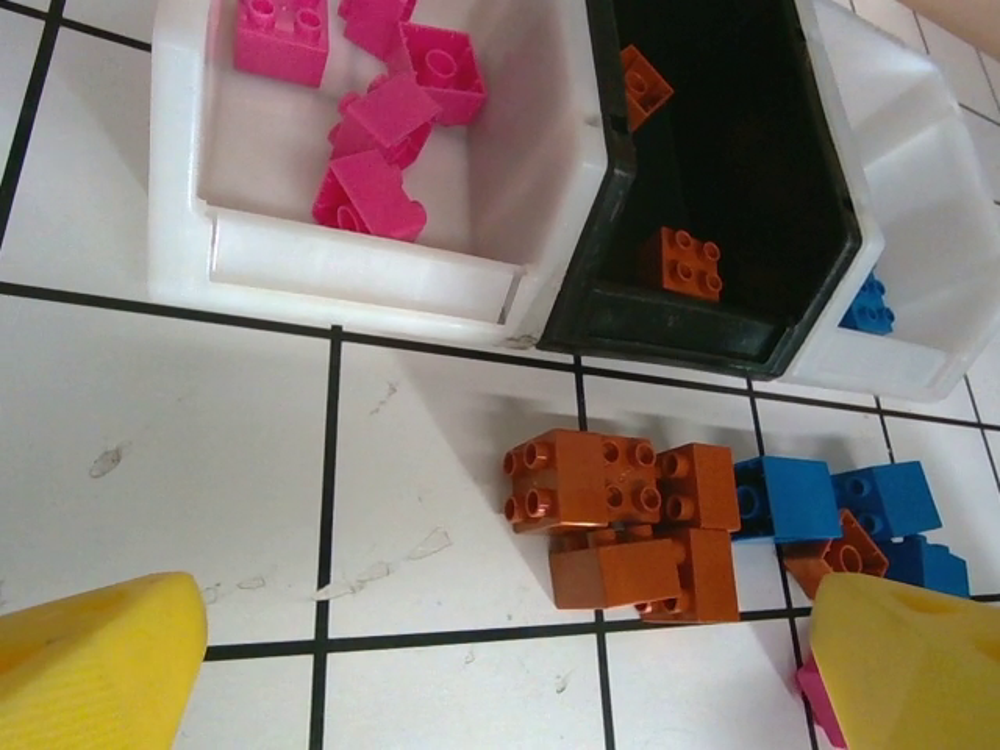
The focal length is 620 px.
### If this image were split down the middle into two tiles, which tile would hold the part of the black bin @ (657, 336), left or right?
right

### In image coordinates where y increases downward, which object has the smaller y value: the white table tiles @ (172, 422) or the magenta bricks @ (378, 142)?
the magenta bricks

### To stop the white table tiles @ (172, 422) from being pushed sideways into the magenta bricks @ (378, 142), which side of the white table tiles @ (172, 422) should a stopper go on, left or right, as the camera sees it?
right

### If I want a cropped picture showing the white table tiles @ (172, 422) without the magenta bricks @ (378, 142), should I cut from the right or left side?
right

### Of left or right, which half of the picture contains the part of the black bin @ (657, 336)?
right

